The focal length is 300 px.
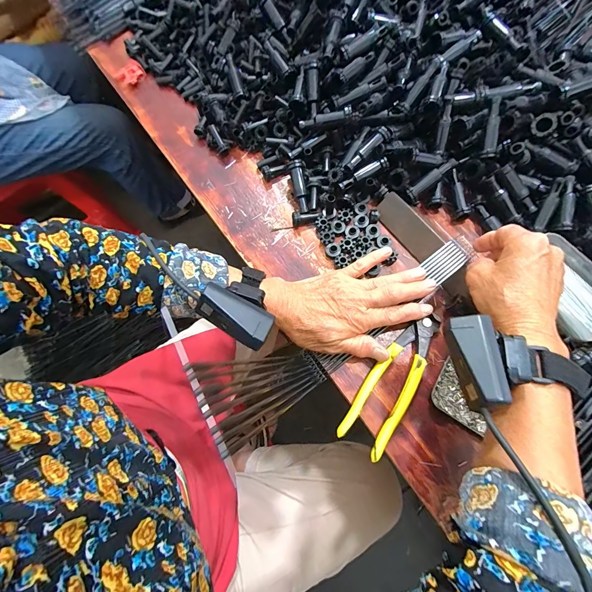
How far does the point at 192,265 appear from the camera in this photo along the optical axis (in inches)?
11.30

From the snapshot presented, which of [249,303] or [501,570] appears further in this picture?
[249,303]

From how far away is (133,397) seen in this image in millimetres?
452

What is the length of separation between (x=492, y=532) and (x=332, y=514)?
303mm

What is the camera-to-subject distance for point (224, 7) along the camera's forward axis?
45.8 centimetres

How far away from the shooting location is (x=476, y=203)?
0.375m

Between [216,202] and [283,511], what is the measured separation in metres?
0.452

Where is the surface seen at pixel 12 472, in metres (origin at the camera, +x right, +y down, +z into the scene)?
(-0.162, 0.101, 0.170)

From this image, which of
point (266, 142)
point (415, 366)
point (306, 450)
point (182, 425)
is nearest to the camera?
point (415, 366)

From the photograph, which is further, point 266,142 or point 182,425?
point 182,425

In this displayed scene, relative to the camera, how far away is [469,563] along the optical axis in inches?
7.22

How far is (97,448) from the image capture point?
0.755 ft

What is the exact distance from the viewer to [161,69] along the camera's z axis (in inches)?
18.73

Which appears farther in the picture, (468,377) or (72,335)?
(72,335)

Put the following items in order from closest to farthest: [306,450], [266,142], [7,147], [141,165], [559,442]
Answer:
[559,442]
[266,142]
[306,450]
[7,147]
[141,165]

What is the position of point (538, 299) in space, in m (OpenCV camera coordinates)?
(0.197, 0.003, 0.242)

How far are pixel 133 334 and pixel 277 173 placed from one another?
2.562ft

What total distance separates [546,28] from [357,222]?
412 millimetres

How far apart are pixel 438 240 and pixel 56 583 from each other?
16.49 inches

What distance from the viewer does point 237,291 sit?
279 millimetres

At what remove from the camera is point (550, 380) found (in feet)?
0.697

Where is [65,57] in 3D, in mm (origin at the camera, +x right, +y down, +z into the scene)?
(-626, -648, 808)

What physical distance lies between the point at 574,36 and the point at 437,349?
530mm
